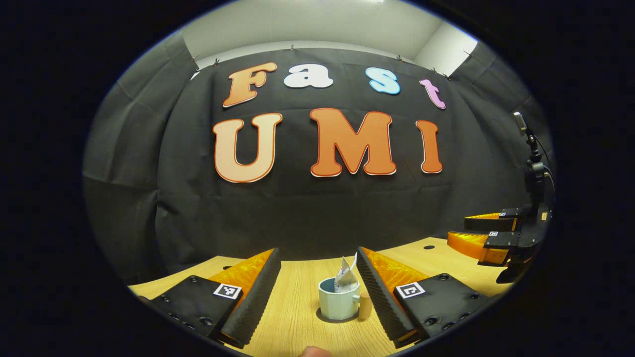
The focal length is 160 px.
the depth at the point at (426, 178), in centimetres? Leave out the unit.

68.3

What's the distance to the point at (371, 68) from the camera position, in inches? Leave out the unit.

27.7

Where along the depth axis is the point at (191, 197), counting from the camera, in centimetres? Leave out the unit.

56.7

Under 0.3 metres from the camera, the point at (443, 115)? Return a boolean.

False

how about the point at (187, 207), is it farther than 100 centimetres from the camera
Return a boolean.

False

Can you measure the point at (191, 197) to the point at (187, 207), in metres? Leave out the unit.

0.055

